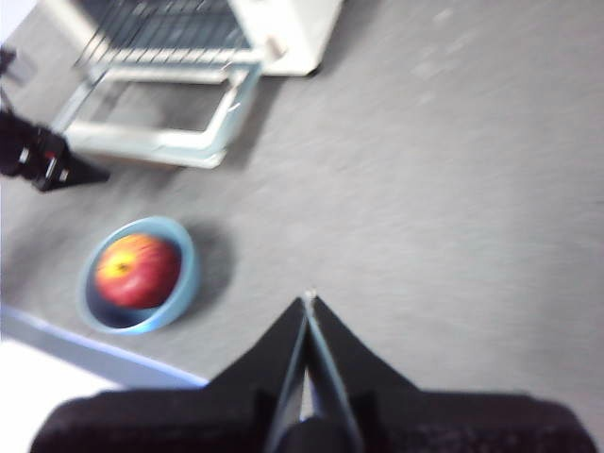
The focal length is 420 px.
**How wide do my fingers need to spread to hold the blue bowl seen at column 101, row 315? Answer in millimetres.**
Looks like 118 millimetres.

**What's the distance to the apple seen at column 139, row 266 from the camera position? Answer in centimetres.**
Depth: 41 centimetres.

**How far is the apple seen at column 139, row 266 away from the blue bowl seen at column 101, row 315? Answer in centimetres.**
Somewhere around 6 centimetres.

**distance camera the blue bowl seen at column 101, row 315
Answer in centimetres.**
The blue bowl seen at column 101, row 315 sits about 41 centimetres away.

